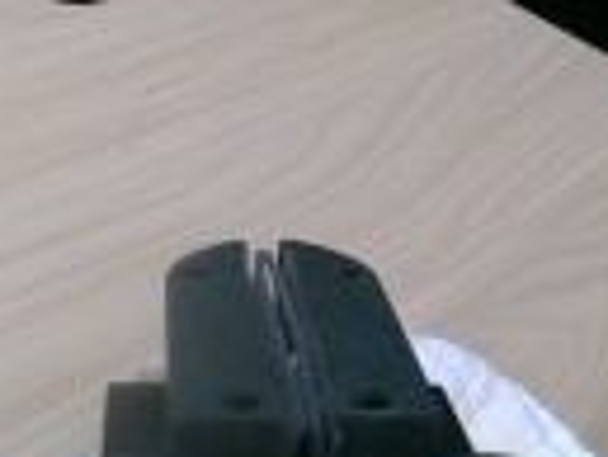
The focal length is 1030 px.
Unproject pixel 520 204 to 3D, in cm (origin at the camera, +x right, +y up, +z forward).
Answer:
(8.9, 1.0, 44.7)

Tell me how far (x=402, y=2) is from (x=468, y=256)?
0.224m

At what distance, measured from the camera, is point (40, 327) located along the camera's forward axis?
0.987 feet

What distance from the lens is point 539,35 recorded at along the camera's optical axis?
60.3 cm

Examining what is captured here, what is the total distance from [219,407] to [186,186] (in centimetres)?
30.6

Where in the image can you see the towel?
[544, 426]

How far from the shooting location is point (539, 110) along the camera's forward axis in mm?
526

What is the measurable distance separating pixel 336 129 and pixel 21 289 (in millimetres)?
182

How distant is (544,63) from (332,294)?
19.64 inches

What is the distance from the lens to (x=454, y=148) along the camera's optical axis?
468 mm

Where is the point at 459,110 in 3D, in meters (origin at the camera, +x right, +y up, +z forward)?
(0.071, 0.055, 0.497)

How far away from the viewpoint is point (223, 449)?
0.077 m

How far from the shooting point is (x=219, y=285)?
0.102 meters

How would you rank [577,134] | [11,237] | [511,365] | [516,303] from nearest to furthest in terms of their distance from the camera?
1. [11,237]
2. [511,365]
3. [516,303]
4. [577,134]

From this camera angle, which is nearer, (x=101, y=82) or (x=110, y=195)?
(x=110, y=195)

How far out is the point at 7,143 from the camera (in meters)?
0.367

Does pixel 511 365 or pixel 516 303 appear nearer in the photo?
pixel 511 365

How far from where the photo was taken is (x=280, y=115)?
443mm
